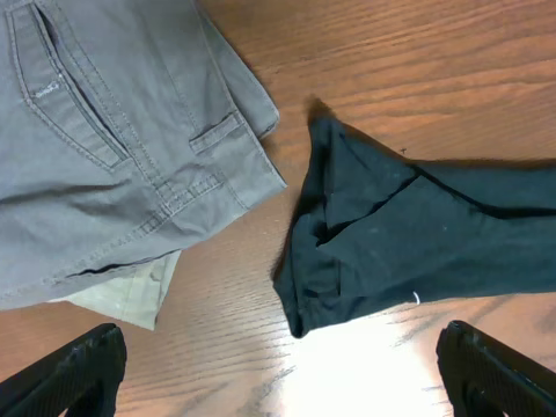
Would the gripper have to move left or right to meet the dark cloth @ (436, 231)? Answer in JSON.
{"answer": "right"}
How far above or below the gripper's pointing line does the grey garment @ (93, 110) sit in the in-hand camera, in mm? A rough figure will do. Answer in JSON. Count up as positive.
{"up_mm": 20}
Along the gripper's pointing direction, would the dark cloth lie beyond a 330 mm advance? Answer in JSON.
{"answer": false}
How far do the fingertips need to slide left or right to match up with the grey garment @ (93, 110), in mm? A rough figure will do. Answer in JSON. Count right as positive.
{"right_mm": -129}
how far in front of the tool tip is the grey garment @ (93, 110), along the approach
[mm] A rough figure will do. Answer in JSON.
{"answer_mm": 186}
